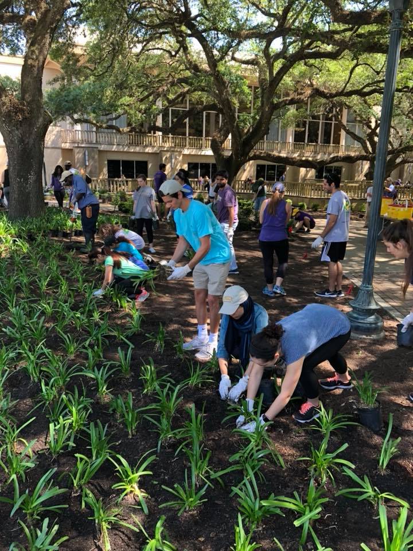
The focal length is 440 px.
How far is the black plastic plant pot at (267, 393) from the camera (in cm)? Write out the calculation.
Endpoints: (267, 378), (267, 407)
True size ≈ 21.0 cm
Size in the image = 407 − 378 = 29 px
Depth = focal length × true size / size in the image = 440 × 21.0 / 29 = 318.6 cm
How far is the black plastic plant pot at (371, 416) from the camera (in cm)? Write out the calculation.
Endpoints: (376, 404), (376, 432)
True size ≈ 19.3 cm
Size in the image = 432 − 404 = 28 px
Depth = focal length × true size / size in the image = 440 × 19.3 / 28 = 303.3 cm
